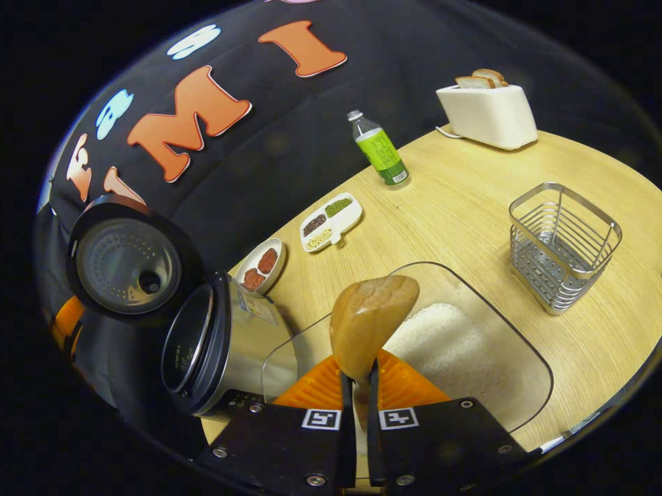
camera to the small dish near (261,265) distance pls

Its depth is about 0.578 m.

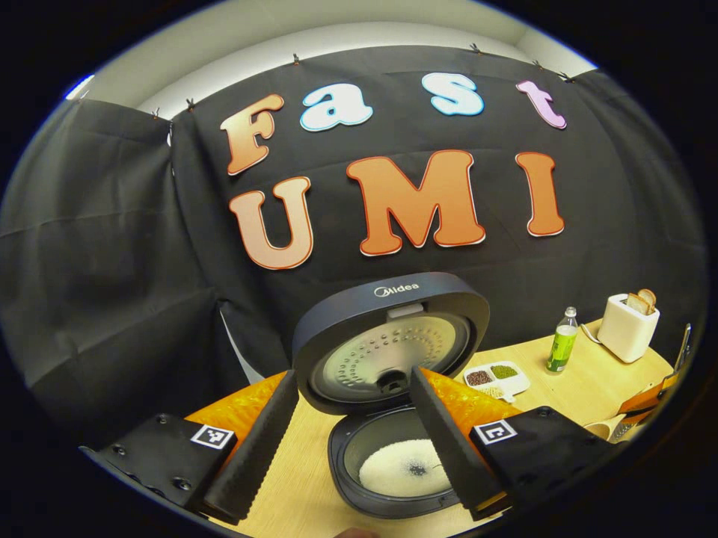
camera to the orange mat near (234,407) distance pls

Its depth is about 0.085 m.

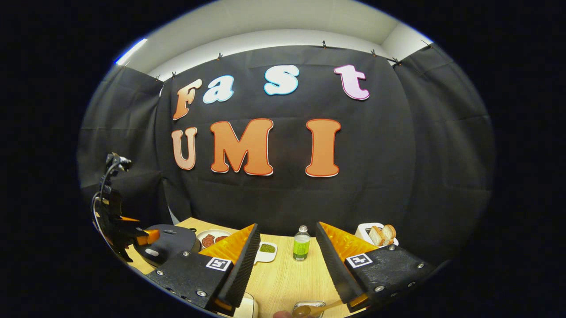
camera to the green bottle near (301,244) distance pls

Its depth is about 0.421 m.

